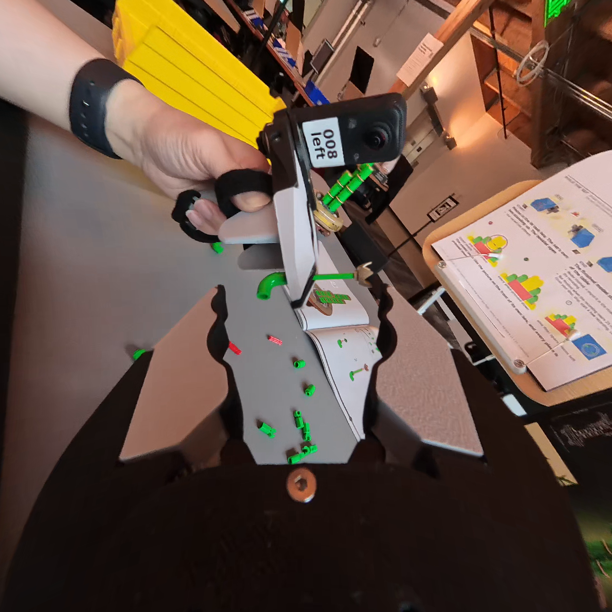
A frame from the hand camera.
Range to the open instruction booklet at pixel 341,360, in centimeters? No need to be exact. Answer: roughly 32 cm
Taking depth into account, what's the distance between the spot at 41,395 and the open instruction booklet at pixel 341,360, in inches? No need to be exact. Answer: roughly 10 in
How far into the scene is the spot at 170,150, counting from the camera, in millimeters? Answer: roughly 177 mm
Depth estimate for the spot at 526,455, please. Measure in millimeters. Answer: roughly 58 mm
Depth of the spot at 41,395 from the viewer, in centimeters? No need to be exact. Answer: roughly 13 cm
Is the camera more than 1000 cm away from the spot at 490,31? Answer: no
